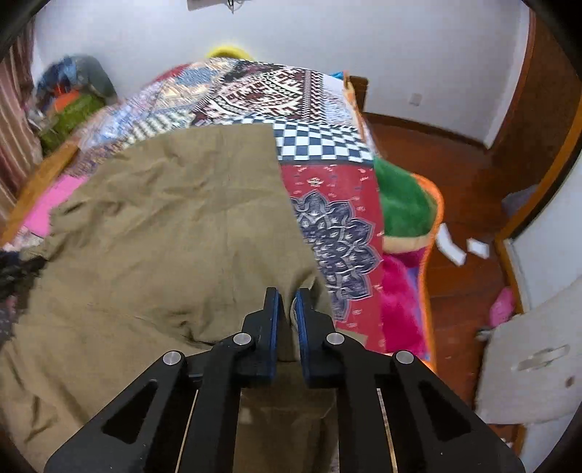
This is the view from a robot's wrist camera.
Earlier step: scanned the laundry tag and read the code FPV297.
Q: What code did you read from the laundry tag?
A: FPV297
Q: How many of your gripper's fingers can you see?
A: I can see two gripper fingers.
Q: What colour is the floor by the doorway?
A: Reddish brown
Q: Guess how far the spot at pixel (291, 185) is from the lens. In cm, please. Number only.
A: 22.3
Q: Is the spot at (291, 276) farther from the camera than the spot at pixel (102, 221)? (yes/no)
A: No.
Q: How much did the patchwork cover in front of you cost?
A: Can't tell from the photo
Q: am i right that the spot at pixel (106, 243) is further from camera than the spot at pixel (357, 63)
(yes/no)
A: No.
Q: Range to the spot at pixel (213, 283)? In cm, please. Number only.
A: 13.6
